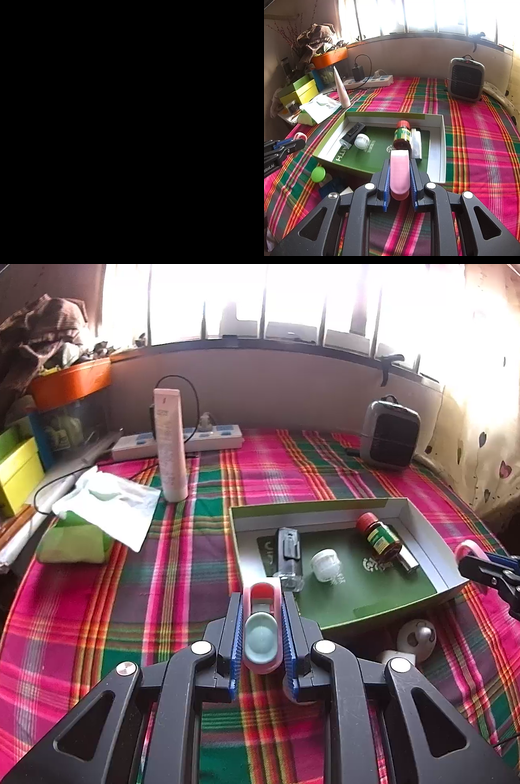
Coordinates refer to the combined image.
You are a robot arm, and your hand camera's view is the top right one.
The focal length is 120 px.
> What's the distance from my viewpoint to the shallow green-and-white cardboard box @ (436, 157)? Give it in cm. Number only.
20.4
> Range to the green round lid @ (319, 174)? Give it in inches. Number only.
6.9
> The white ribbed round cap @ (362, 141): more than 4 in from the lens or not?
Yes.
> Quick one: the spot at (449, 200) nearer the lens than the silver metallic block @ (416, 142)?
Yes.
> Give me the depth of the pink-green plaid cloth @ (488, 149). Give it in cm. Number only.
19.3
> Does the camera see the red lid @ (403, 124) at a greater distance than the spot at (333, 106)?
No.
